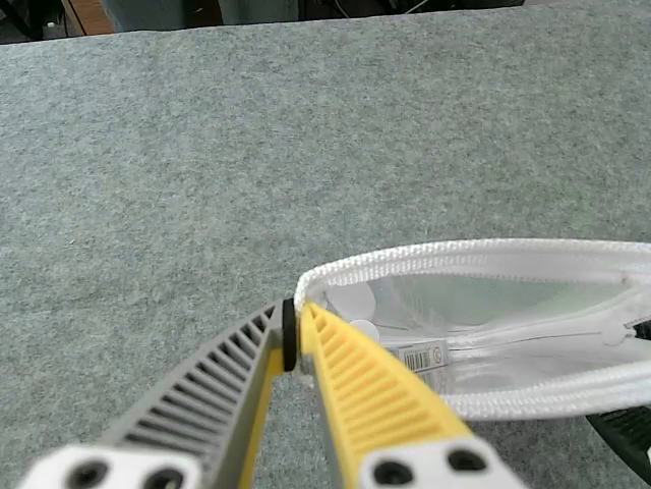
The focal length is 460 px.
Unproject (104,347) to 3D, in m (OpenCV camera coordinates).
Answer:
(-0.132, 0.067, 0.290)

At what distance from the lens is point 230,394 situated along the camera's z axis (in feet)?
0.311

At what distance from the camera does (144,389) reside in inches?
11.14

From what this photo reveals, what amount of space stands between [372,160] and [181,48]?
0.591 ft

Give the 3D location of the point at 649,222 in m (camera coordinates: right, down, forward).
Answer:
(0.236, -0.013, 0.327)

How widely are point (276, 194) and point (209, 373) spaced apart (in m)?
0.234

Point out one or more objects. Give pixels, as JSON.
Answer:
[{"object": "white cap", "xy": [351, 302]}]

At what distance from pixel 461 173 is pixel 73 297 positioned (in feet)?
0.916

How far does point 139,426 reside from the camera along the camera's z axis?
3.34 inches

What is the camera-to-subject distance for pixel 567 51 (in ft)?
1.240

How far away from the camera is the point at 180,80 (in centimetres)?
36.1

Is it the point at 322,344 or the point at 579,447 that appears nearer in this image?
the point at 322,344

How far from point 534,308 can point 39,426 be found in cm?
27.8

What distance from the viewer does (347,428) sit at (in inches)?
3.51

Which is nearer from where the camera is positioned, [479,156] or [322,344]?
[322,344]

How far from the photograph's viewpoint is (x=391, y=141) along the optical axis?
13.63 inches

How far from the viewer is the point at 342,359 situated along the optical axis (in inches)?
4.35

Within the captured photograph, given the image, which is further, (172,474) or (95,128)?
(95,128)
